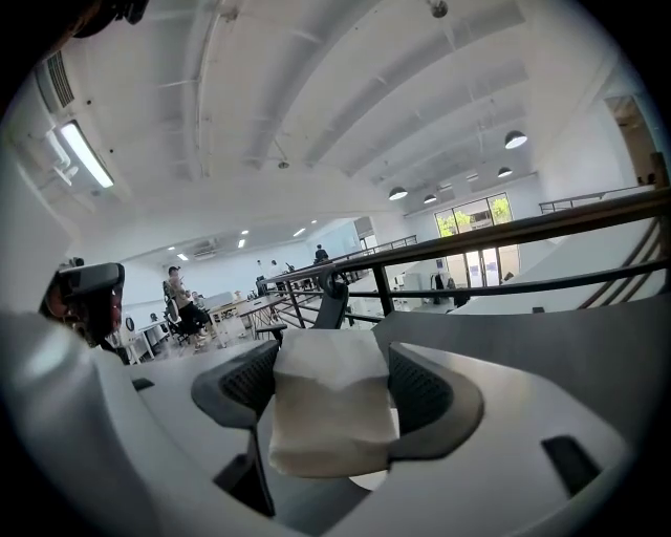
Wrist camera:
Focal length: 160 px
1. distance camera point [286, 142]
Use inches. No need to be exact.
The camera is 119 in from point [286, 142].
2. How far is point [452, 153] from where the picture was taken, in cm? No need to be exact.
It's roughly 410 cm from the lens.
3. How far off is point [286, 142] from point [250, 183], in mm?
roughly 1288 mm
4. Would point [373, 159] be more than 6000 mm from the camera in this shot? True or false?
false
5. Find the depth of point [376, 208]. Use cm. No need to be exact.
It's 584 cm away.
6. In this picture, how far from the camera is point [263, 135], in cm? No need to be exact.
248 cm or so.
